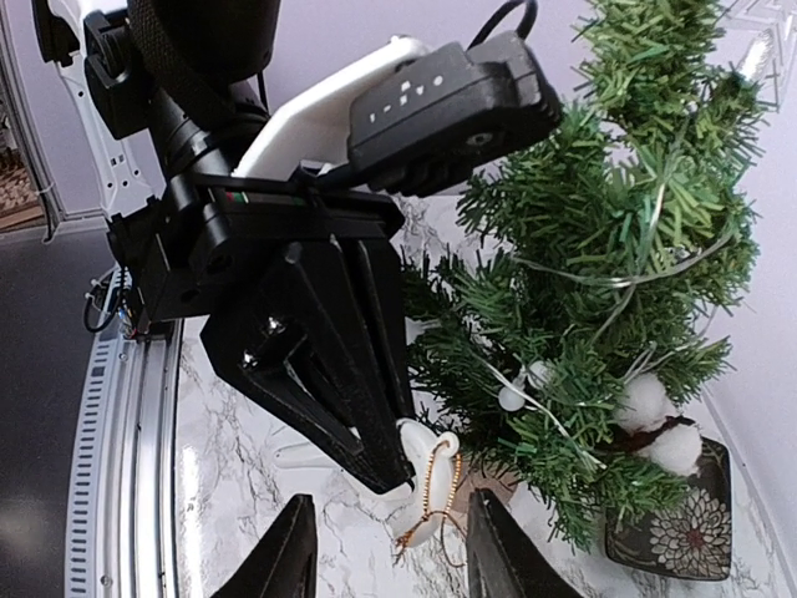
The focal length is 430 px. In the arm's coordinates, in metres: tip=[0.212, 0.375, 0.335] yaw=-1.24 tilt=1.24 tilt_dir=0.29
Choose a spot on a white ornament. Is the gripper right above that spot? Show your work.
White ornament: pixel (643, 410)
Going straight down, the gripper lands: below the image
Offset right in the image ≈ 0.156 m
Offset up in the image ≈ 0.072 m
Image right, in the arm's axes = (cos(yaw), sin(yaw)) = (cos(-1.24), sin(-1.24)) = (0.325, -0.946)
Image up, in the arm's axes = (-sin(yaw), cos(yaw)) = (0.946, 0.325)
Move = offset right · image right + offset up · image up = 0.156 · (0.325, -0.946) + 0.072 · (0.946, 0.325) = (0.119, -0.124) m
Goal = tip + move = (0.212, 0.375) + (0.119, -0.124) = (0.331, 0.251) m
Distance to move = √(0.119² + (-0.124)²) = 0.172 m
Lined up (within 0.02 m)? 0.172 ≥ 0.02, so no
